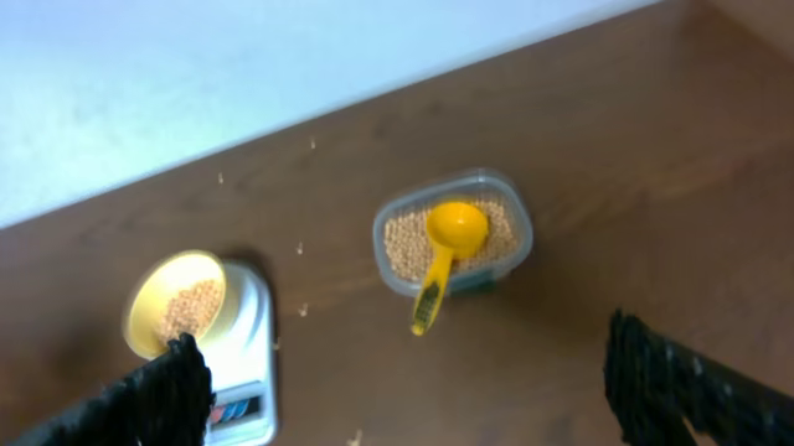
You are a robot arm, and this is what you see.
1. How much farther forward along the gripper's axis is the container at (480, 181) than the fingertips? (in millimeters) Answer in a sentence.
The remaining forward travel before the fingers are even with the container at (480, 181) is 350 mm.
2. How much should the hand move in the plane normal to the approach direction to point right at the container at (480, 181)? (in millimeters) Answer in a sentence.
In the gripper frame, pointing the fingers straight at the container at (480, 181) calls for a shift of 94 mm to the right and 73 mm down.
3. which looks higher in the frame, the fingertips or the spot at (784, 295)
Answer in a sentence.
The spot at (784, 295) is higher in the frame.
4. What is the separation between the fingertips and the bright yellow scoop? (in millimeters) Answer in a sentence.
The straight-line distance between the gripper tips and the bright yellow scoop is 348 mm.
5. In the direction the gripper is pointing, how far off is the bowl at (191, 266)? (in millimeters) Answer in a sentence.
Along where the gripper points, the separation between its tips and the bowl at (191, 266) is 333 mm.
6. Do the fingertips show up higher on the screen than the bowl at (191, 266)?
No.
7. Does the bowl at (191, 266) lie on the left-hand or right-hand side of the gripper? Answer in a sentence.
Relative to my fingers, the bowl at (191, 266) is on my left.
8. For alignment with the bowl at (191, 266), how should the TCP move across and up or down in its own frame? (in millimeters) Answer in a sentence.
In the tool frame, pointing the fingers straight at the bowl at (191, 266) calls for a shift of 239 mm to the left and 174 mm down.
